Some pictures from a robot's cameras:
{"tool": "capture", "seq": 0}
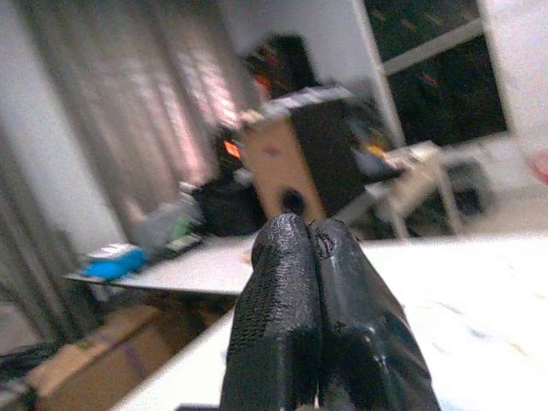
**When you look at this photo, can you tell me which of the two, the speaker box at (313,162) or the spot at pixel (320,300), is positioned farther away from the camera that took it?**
the speaker box at (313,162)

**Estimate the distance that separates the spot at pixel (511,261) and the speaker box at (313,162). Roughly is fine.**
roughly 53 centimeters

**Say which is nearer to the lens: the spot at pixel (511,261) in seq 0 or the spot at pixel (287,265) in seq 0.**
the spot at pixel (287,265) in seq 0

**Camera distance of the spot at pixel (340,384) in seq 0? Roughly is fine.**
roughly 6 centimeters

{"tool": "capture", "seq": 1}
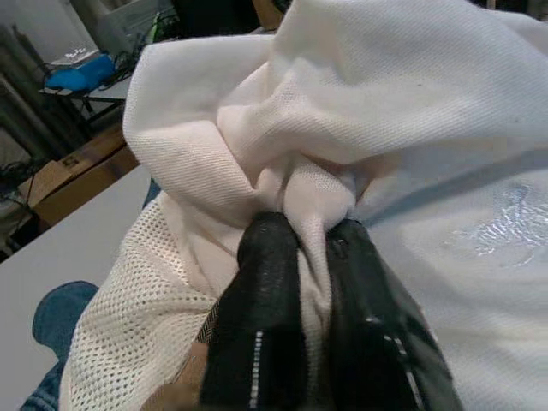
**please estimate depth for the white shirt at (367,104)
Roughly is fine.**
roughly 7 centimeters

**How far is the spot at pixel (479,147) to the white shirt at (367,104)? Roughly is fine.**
roughly 3 centimeters

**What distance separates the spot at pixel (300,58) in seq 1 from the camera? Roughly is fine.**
roughly 8 centimeters

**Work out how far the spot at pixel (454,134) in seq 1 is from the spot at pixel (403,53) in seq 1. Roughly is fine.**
roughly 2 centimeters

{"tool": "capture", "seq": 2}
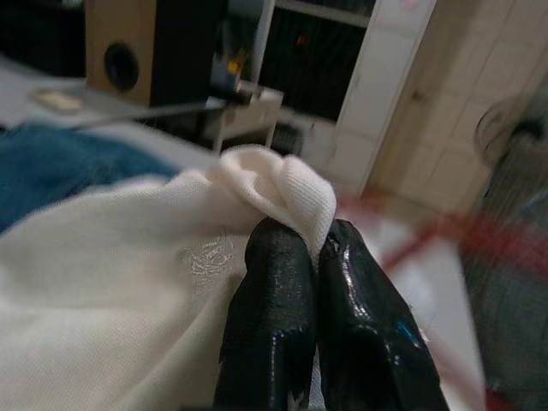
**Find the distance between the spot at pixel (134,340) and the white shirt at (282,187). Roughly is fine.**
roughly 6 centimeters

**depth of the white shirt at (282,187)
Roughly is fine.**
roughly 8 centimeters

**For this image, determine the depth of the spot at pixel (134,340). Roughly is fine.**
roughly 10 centimeters

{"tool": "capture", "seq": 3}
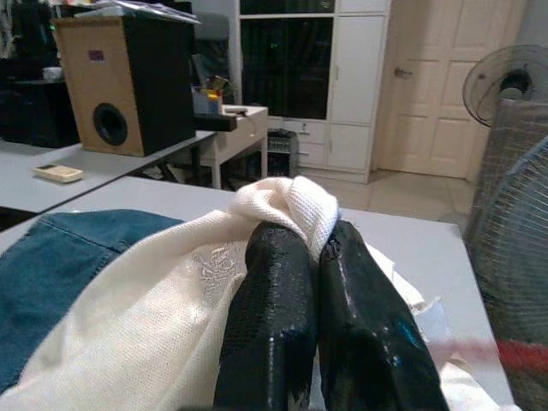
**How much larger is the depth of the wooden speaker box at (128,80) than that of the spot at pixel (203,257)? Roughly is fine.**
roughly 71 centimeters

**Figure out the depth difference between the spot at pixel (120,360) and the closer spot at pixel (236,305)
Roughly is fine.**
roughly 4 centimeters

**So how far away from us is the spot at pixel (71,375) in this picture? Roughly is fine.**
roughly 11 centimeters

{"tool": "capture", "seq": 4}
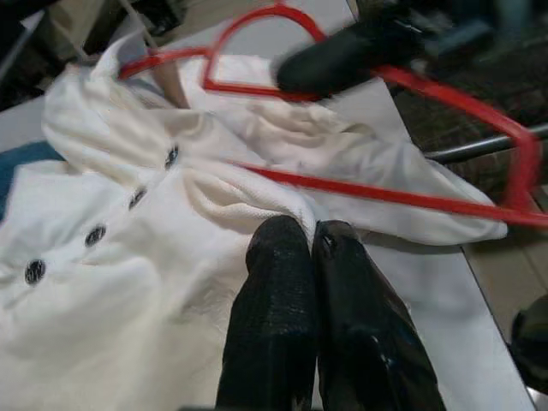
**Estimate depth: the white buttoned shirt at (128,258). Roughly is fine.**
roughly 13 centimeters

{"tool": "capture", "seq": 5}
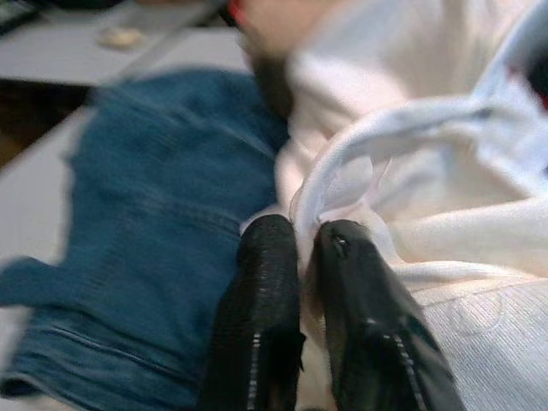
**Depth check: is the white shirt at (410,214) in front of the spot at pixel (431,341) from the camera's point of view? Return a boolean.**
false

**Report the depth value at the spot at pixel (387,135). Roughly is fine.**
roughly 10 centimeters

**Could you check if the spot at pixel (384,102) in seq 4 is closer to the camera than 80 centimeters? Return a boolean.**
true

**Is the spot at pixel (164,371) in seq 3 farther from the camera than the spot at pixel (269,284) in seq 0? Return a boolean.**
true

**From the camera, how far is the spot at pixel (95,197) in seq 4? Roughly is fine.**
roughly 18 centimeters

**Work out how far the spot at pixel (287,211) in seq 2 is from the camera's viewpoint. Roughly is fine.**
roughly 8 centimeters

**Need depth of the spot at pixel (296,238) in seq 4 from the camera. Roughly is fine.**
roughly 8 centimeters

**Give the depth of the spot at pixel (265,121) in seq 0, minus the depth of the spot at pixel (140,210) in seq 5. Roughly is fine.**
72 centimeters

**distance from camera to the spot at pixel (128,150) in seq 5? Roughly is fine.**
roughly 26 centimeters

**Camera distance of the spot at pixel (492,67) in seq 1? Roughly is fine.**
roughly 7 centimeters

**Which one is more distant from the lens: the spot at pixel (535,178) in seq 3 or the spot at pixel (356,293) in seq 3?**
the spot at pixel (535,178) in seq 3

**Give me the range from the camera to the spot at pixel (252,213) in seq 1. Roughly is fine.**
roughly 9 centimeters

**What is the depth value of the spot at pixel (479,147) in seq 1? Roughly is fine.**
roughly 8 centimeters

